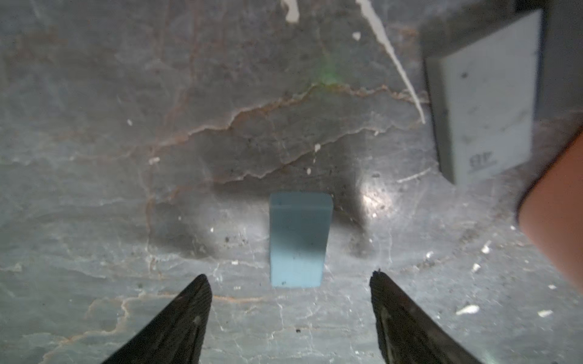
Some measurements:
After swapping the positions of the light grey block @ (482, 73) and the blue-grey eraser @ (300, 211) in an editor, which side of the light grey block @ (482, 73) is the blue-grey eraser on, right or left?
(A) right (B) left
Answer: (A)
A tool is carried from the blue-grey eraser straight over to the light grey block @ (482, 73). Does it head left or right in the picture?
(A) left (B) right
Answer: (B)
